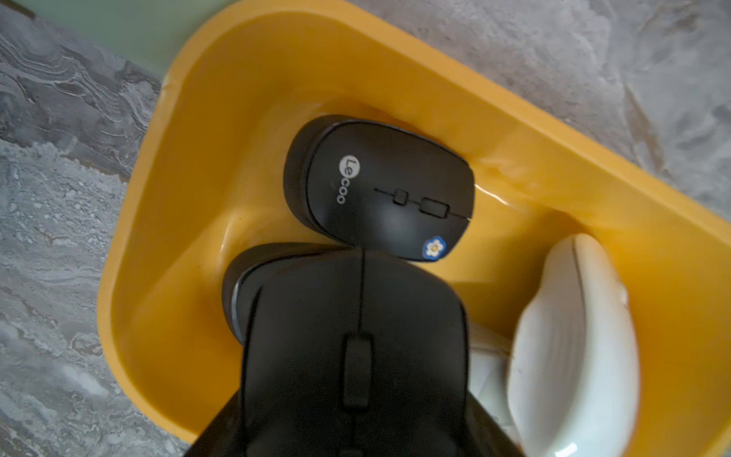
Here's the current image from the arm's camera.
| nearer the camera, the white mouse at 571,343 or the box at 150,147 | box |
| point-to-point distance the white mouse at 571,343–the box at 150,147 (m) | 0.174 |
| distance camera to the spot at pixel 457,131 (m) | 0.122 |
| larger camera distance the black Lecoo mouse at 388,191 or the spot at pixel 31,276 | spot at pixel 31,276 |
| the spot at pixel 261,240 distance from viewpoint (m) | 0.161 |
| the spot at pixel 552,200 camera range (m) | 0.144 |
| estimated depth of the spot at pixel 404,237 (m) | 0.138 |
